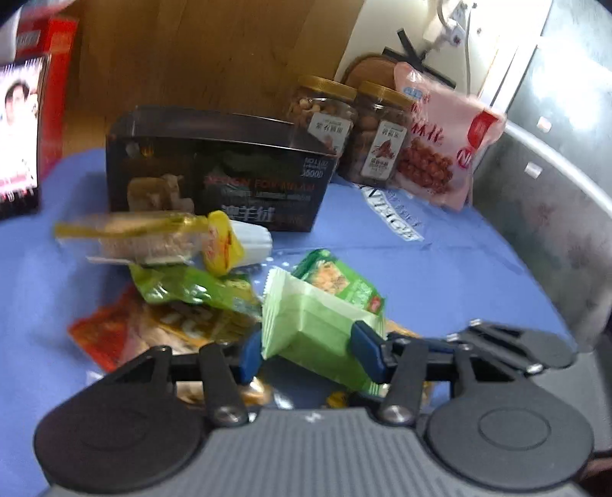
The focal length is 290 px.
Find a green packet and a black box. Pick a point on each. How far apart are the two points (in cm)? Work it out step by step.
Green packet: at (319, 268), depth ≈ 22.6 cm
Black box: at (264, 171), depth ≈ 23.3 cm
Difference across the image ≈ 9.5 cm
Depth difference = 23.3 - 22.6 = 0.7 cm
Total distance = sqrt(difference across the image^2 + depth difference^2) = sqrt(9.5^2 + 0.7^2) = 9.5 cm
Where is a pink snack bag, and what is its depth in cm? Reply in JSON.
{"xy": [453, 125], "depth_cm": 42.9}
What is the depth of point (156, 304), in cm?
15.2
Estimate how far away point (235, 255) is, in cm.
19.0
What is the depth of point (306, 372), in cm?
17.2
